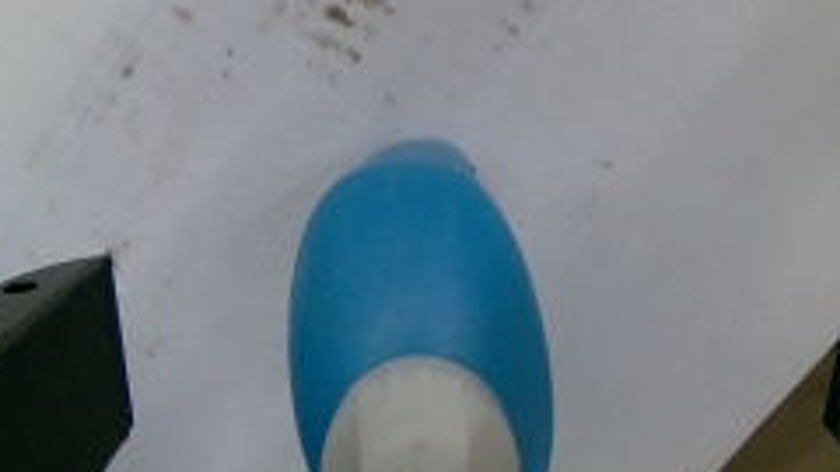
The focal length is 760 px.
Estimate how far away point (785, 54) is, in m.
0.287
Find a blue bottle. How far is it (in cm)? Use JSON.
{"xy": [421, 393], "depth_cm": 12.2}
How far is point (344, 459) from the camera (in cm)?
12.4
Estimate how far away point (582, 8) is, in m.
0.286
